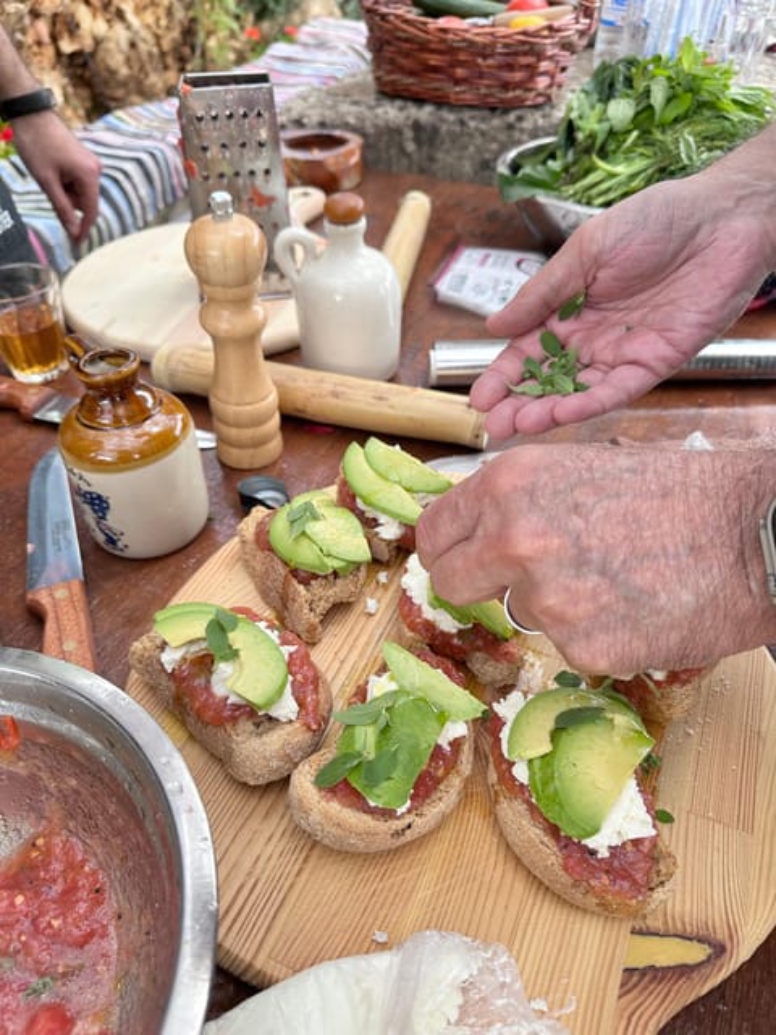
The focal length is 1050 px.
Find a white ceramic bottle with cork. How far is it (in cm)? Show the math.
Pixel: (343, 293)
Edge pixels: (327, 198), (366, 375)
Size in the image = √((366 − 327)² + (375 − 198)²) = 181 px
Actual size ≈ 15.5 cm
Depth = focal length × actual size ÷ size in the image = 1050 × 15.5 ÷ 181 = 89.9 cm
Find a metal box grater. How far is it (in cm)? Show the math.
Pixel: (236, 152)
Edge pixels: (209, 71), (280, 291)
Size in the image = √((280 − 209)² + (291 − 71)²) = 231 px
Actual size ≈ 21.1 cm
Depth = focal length × actual size ÷ size in the image = 1050 × 21.1 ÷ 231 = 95.9 cm
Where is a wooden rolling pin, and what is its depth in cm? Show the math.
Pixel: (338, 398)
Edge pixels: (154, 363), (484, 430)
Size in the image = √((484 − 154)² + (430 − 363)²) = 337 px
Actual size ≈ 28.1 cm
Depth = focal length × actual size ÷ size in the image = 1050 × 28.1 ÷ 337 = 87.6 cm
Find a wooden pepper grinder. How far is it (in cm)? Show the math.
Pixel: (236, 333)
Edge pixels: (217, 191), (253, 466)
Size in the image = √((253 − 217)² + (466 − 191)²) = 277 px
Actual size ≈ 20.9 cm
Depth = focal length × actual size ÷ size in the image = 1050 × 20.9 ÷ 277 = 79.2 cm
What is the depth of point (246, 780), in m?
0.641
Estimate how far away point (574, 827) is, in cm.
58.8
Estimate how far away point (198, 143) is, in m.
0.954
